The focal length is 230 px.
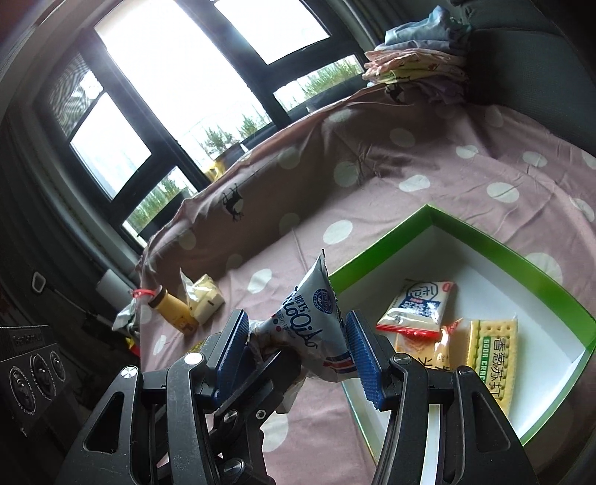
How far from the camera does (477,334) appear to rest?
0.162 m

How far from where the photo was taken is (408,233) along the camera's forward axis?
0.272 m

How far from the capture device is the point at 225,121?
44.15 inches

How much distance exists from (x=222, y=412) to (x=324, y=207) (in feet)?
1.729

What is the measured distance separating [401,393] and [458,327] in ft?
0.580

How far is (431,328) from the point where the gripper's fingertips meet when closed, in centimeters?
14.6

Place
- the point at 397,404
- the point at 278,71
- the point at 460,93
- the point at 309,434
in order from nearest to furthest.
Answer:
the point at 397,404, the point at 309,434, the point at 460,93, the point at 278,71

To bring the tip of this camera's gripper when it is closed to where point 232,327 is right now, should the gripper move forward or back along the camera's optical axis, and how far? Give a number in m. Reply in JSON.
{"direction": "back", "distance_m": 0.031}

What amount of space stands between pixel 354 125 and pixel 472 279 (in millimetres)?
487

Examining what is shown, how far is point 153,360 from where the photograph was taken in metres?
0.511

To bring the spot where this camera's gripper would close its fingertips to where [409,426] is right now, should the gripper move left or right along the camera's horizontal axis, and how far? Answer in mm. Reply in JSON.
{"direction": "right", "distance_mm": 31}

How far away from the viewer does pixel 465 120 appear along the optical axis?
15.80 inches

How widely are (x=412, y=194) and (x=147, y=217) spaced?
148.4cm

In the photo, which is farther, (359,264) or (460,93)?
(460,93)

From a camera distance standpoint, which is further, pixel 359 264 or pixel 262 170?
pixel 262 170

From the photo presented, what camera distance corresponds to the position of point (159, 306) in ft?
1.538

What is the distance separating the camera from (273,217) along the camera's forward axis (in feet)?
2.054

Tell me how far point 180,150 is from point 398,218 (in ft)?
3.879

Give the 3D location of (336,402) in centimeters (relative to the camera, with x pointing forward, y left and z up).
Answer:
(22.0, -4.5, -16.7)

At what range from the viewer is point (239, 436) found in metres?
0.061

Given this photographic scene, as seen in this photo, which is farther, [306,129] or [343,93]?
[343,93]

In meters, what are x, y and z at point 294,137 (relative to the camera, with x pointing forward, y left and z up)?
(0.596, 0.005, 0.336)

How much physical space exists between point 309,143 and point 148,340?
78.1 centimetres

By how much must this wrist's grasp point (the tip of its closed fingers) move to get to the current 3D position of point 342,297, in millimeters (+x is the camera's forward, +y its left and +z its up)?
(166, -60, -19)

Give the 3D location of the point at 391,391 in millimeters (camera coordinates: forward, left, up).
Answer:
(65, -33, -48)

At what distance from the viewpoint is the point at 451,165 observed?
39.9 centimetres

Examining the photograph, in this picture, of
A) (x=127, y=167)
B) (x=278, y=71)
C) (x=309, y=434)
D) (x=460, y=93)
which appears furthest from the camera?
(x=127, y=167)
